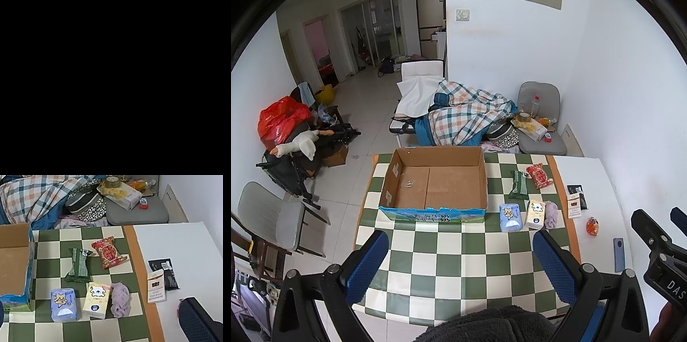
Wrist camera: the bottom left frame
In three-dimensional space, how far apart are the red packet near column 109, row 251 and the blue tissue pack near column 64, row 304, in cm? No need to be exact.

approx 23cm

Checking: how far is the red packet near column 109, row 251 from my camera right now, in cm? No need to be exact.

Estimated at 69cm.

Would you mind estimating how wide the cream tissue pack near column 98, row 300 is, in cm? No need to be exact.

The cream tissue pack near column 98, row 300: about 6cm.

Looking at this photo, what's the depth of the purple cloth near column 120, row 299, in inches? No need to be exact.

Roughly 22in from the viewpoint.

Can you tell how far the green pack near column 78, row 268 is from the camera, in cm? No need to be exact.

That's 63cm.

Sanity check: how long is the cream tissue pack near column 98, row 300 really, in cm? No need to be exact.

I make the cream tissue pack near column 98, row 300 about 9cm.

